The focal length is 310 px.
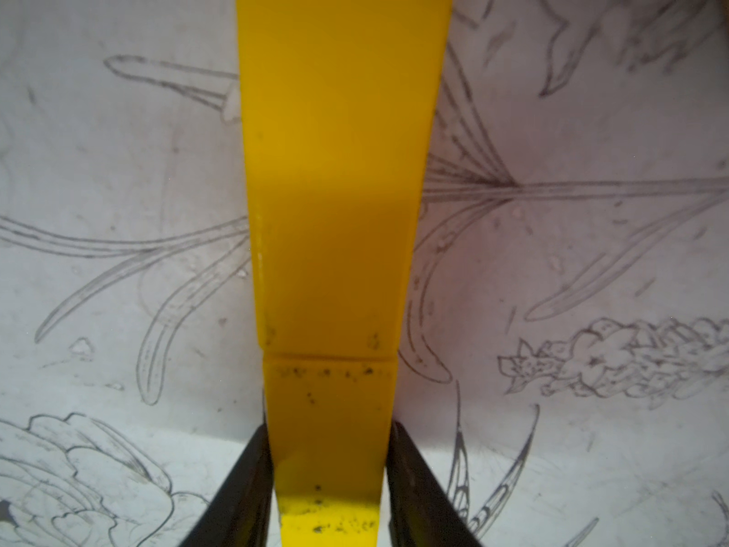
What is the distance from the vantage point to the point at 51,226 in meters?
0.063

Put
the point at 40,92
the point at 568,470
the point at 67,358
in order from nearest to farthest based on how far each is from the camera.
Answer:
the point at 40,92
the point at 67,358
the point at 568,470

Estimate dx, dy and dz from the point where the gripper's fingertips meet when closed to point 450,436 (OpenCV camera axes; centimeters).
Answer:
(3.7, -0.2, 0.5)

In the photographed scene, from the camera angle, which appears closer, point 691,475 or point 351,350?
point 351,350

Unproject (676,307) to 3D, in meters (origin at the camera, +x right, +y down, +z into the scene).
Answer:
(0.076, 0.008, 0.086)

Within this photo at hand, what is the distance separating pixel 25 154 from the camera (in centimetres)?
5.6

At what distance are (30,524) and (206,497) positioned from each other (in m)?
0.076

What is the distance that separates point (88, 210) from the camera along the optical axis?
6.2cm

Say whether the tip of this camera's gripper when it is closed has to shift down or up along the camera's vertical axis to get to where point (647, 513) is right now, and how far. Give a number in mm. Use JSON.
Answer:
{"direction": "down", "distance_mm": 31}

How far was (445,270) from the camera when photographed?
3.00 inches

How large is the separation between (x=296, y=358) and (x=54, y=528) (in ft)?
0.462

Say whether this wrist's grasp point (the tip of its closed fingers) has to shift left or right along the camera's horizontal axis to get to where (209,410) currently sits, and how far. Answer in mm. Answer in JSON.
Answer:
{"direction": "left", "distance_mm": 37}

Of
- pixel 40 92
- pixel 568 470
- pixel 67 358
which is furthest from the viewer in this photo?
pixel 568 470

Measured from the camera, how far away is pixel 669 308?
8.6 cm

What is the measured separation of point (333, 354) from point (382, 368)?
11mm

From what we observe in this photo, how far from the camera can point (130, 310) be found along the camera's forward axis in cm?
7.3

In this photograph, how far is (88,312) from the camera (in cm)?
7.3

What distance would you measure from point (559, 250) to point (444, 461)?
0.071 metres

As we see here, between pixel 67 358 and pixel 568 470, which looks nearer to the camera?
pixel 67 358

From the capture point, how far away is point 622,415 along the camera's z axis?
0.332 ft

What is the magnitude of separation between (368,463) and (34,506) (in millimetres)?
133

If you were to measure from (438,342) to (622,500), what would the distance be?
96mm

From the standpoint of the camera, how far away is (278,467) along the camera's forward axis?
79mm

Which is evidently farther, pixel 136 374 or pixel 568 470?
pixel 568 470

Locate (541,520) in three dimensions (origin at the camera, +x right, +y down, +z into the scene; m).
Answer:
(0.064, 0.084, 0.122)

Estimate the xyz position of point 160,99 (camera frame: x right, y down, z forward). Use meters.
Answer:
(-0.040, -0.032, 0.055)

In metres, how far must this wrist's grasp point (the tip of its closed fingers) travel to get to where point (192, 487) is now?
0.056
